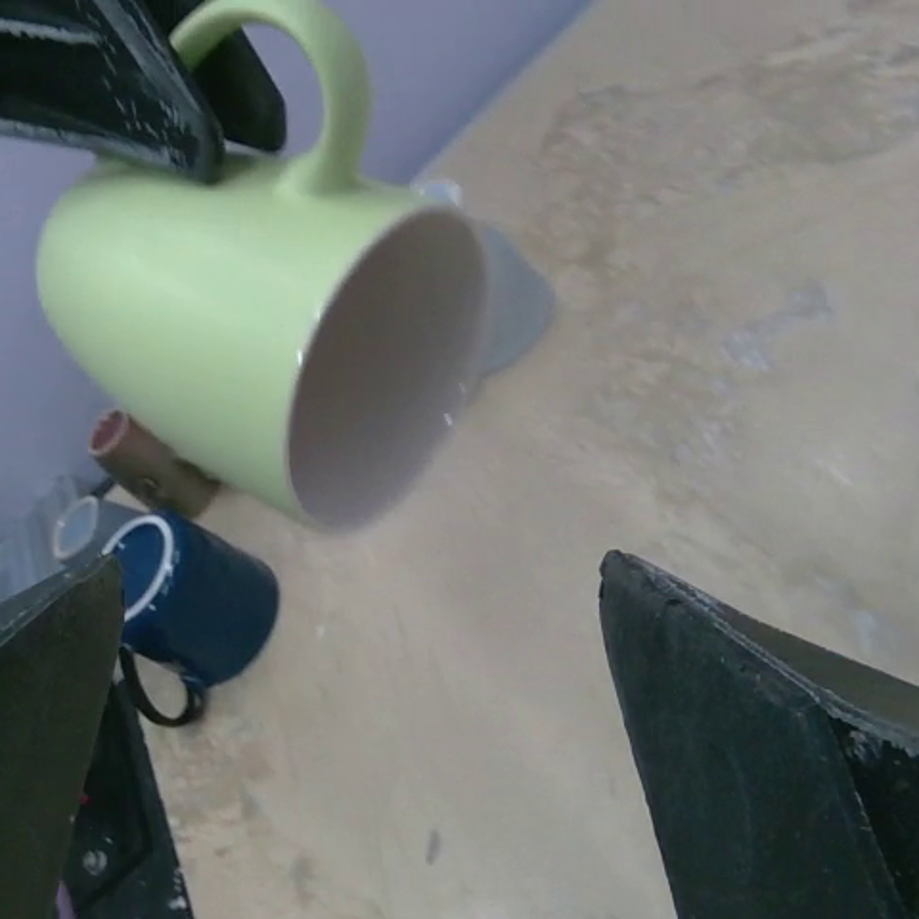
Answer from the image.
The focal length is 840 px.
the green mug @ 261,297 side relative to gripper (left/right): left
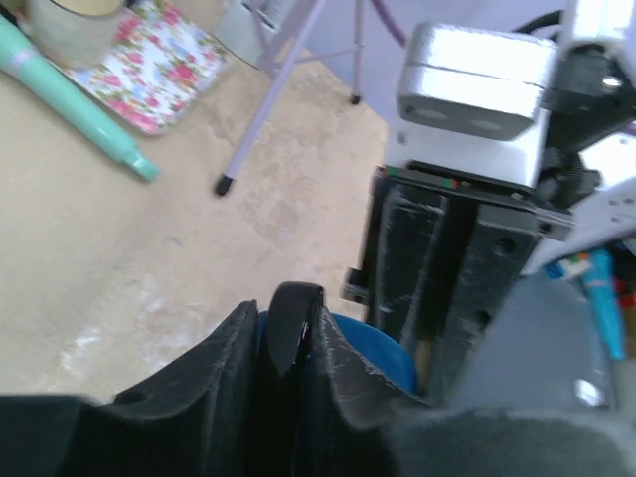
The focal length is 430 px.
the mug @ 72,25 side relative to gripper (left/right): left
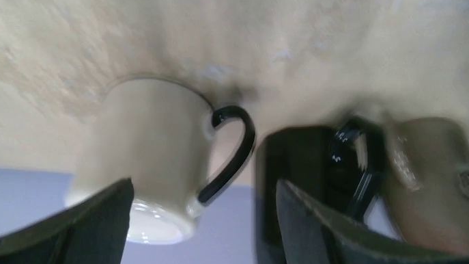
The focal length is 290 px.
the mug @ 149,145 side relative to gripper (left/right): left
